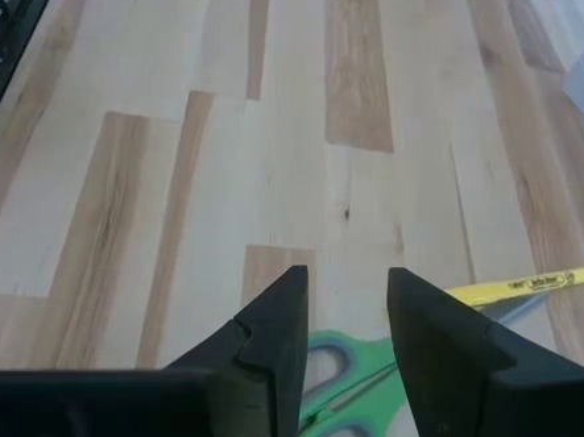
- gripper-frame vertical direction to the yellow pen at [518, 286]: down
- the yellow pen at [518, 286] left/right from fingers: right by 11 cm
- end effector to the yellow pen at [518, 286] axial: 12 cm
